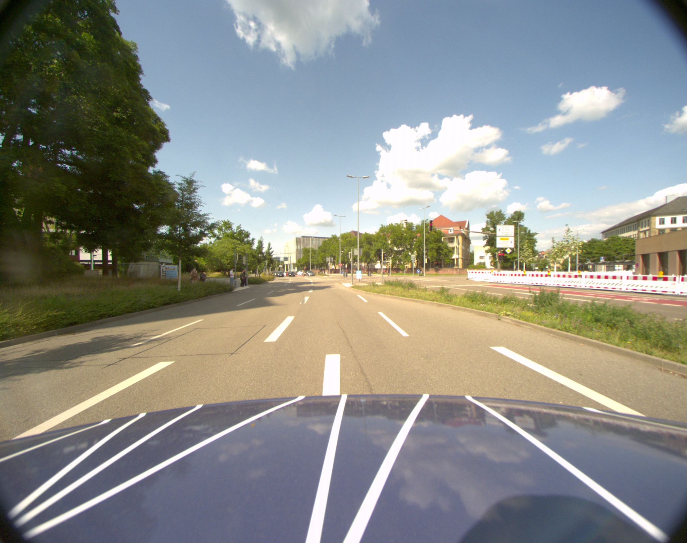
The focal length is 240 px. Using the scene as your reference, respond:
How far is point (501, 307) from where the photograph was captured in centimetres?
824

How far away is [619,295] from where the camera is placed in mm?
13505

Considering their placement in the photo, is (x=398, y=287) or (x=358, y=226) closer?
(x=398, y=287)

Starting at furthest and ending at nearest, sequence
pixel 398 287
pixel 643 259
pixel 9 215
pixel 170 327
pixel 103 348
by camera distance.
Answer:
pixel 643 259
pixel 398 287
pixel 9 215
pixel 170 327
pixel 103 348

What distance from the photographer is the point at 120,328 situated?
776 centimetres

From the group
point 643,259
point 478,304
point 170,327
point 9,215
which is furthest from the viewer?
point 643,259

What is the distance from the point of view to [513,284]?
22.6m

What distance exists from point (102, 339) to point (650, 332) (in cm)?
1214

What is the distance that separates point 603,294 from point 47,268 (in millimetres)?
40003

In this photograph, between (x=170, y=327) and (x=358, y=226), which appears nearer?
(x=170, y=327)

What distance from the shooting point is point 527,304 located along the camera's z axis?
27.0ft

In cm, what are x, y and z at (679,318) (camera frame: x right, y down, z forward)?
(1060, 139, 765)

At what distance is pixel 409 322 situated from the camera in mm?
7249

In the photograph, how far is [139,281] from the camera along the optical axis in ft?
73.3

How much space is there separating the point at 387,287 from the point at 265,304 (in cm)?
977

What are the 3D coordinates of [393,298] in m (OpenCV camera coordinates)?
(2.49, 1.25, 12.21)

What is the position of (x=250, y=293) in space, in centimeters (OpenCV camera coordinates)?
(-721, 148, 1849)

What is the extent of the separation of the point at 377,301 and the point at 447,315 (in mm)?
4409

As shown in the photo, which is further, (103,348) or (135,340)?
(135,340)

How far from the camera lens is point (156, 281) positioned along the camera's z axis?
22195 millimetres

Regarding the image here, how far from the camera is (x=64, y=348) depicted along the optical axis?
5794 millimetres

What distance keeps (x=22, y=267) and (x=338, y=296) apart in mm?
24656

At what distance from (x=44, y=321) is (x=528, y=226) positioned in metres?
98.1
